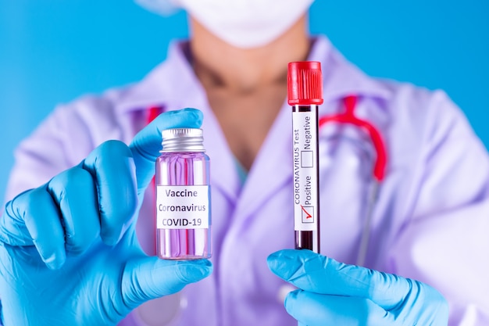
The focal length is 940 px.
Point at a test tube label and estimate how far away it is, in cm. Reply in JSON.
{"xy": [305, 170], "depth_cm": 46.7}
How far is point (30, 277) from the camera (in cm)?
49.3
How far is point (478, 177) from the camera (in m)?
0.58
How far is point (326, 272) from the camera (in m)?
0.47
